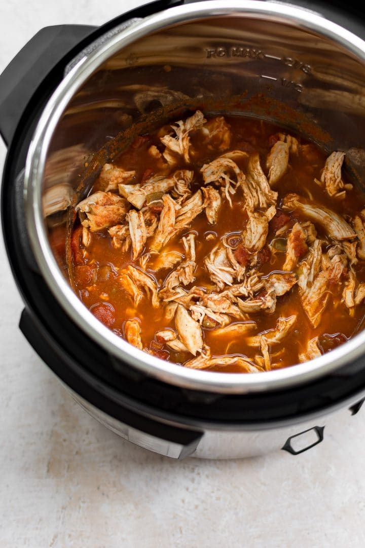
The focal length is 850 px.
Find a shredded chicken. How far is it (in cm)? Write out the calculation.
Position in the image: (318, 281)
Opposite edges: (313, 327), (319, 243)
Apparent size = sqrt((319 - 313)**2 + (327 - 243)**2) = 84 px
Physical size ~ 5.6 cm
Depth = focal length * physical size / apparent size = 850 * 5.6 / 84 = 56.7 cm
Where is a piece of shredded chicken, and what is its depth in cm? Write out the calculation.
Position in the image: (321, 217)
Opposite edges: (284, 197), (355, 237)
Apparent size = sqrt((355 - 284)**2 + (237 - 197)**2) = 81 px
Physical size ~ 5.6 cm
Depth = focal length * physical size / apparent size = 850 * 5.6 / 81 = 58.8 cm
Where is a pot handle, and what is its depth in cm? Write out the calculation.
Position in the image: (106, 406)
Opposite edges: (19, 326), (183, 457)
Apparent size = sqrt((183 - 19)**2 + (457 - 326)**2) = 210 px
Physical size ~ 12.0 cm
Depth = focal length * physical size / apparent size = 850 * 12.0 / 210 = 48.6 cm
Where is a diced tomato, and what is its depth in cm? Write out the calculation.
Position in the image: (77, 246)
Opposite edges: (76, 227), (77, 264)
Apparent size = sqrt((77 - 76)**2 + (264 - 227)**2) = 37 px
Physical size ~ 2.5 cm
Depth = focal length * physical size / apparent size = 850 * 2.5 / 37 = 57.4 cm
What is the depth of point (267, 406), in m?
0.469
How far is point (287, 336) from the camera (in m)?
0.565
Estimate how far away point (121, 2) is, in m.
0.680
